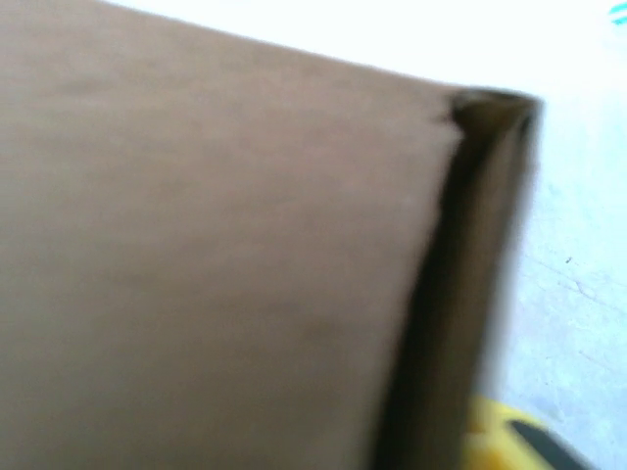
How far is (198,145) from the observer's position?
0.708 ft

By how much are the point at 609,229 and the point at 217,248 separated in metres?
0.201

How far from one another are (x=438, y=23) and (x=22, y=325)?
29.3cm

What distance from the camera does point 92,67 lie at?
0.234 meters

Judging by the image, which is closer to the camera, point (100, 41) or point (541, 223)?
point (541, 223)

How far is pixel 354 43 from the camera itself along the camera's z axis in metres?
0.244

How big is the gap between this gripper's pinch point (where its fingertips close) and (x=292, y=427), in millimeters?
77

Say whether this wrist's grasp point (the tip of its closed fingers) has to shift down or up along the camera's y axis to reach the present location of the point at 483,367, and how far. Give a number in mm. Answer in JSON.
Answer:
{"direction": "down", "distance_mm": 23}

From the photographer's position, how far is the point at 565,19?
25.5 cm

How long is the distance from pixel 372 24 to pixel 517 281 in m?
0.183

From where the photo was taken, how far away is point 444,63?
0.238m

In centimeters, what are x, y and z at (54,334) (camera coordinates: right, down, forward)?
(-11.6, 4.5, 17.4)

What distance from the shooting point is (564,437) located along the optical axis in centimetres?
15.9

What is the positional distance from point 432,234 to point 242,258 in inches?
3.83

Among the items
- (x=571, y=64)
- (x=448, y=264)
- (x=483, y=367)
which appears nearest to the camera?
(x=483, y=367)

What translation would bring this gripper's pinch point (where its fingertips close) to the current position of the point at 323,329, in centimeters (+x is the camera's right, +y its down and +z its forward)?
(0.5, 0.7, 8.3)

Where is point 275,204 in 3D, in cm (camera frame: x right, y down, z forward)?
(-1.7, -1.7, 20.3)

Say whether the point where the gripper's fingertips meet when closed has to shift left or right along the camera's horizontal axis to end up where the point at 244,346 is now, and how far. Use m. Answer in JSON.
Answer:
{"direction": "left", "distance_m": 0.030}

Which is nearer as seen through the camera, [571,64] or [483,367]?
[483,367]

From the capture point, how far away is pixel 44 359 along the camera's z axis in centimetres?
16.8

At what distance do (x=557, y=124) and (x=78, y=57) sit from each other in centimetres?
29.1

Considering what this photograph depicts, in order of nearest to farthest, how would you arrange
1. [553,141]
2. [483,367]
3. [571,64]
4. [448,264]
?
[483,367] < [448,264] < [553,141] < [571,64]

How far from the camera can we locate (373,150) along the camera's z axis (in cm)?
21.6

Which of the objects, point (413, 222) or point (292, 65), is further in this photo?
point (292, 65)

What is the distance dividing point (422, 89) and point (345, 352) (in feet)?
0.529

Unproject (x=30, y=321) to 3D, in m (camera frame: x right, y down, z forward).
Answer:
(-0.128, 0.039, 0.176)

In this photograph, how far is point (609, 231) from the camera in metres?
0.196
